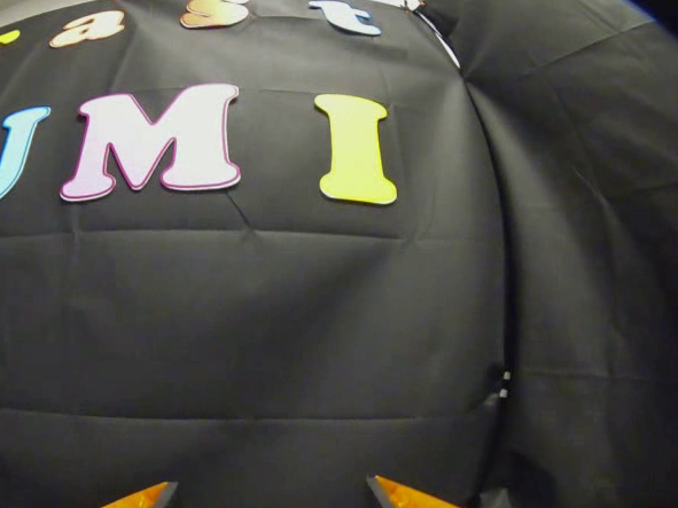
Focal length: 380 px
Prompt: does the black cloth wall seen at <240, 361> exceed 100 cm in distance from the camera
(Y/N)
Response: N

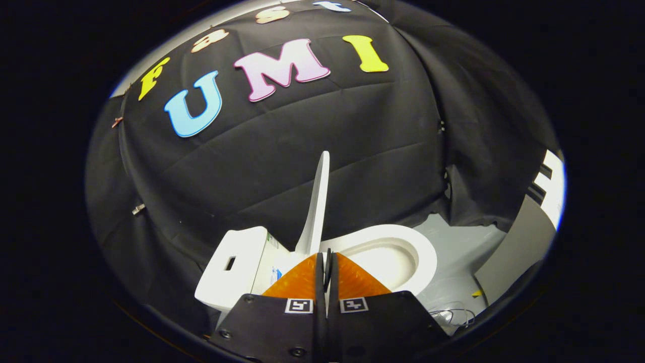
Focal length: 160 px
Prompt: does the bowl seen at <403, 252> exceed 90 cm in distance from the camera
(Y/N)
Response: N

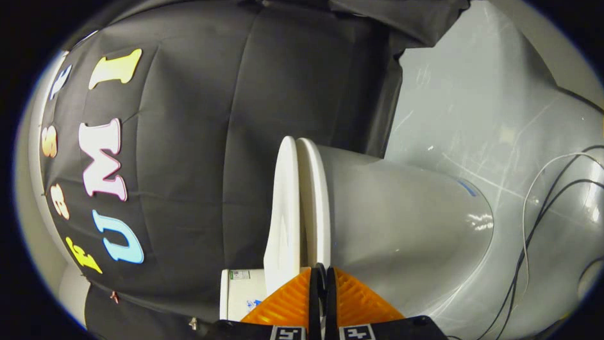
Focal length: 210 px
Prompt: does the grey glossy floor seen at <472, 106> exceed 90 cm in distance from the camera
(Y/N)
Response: N

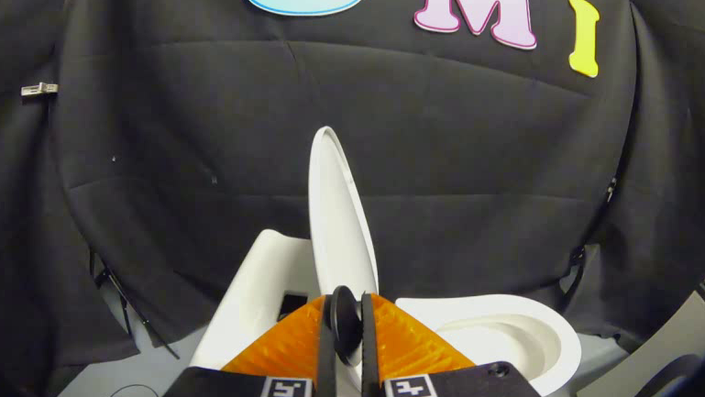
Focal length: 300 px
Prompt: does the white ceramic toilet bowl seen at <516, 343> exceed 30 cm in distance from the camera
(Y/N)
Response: Y

